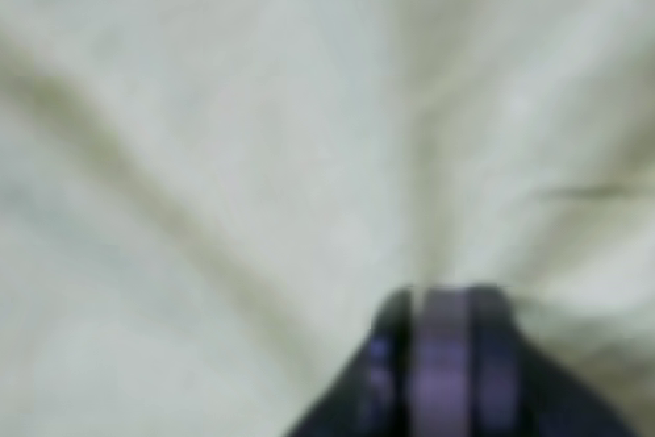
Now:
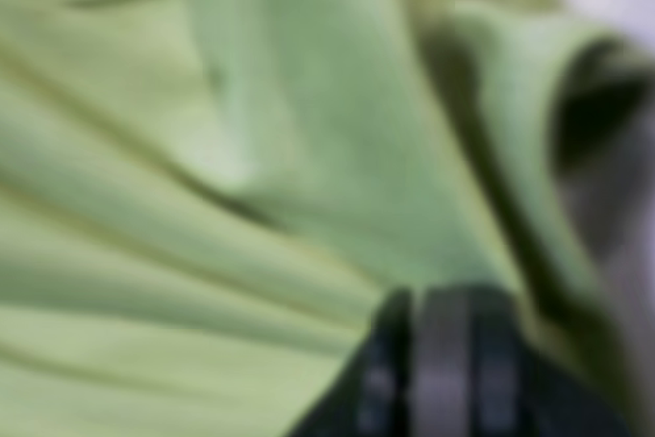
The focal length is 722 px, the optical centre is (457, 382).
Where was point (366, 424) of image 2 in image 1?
on the gripper
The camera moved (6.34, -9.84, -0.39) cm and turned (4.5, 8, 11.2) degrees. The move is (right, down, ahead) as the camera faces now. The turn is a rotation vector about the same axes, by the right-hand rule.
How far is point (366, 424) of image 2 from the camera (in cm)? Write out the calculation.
Match in image 1: it moves with the camera, so can't triangulate
Depth ≈ 8.7 cm
